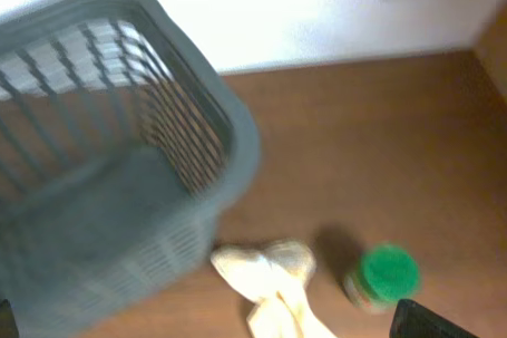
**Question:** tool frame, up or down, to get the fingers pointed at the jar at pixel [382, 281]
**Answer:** down

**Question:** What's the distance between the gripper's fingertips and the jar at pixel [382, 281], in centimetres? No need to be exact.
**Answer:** 39 cm

